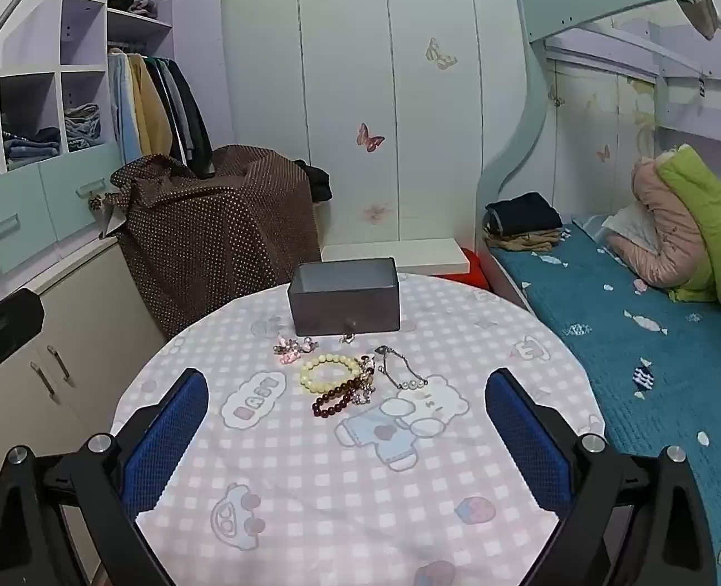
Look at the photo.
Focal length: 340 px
Q1. The surface at [324, 184] or the surface at [114, 215], which one's closer?
A1. the surface at [114, 215]

Q2. what is distance of the surface at [164, 45] to the camera
A2. 1085 millimetres

Q3. Depth comparison between the surface at [624, 154] and the surface at [480, 405]: which is farther?
A3. the surface at [624, 154]

Q4. How far off is the surface at [480, 405] from the surface at [624, 154]?
A4. 1823 millimetres

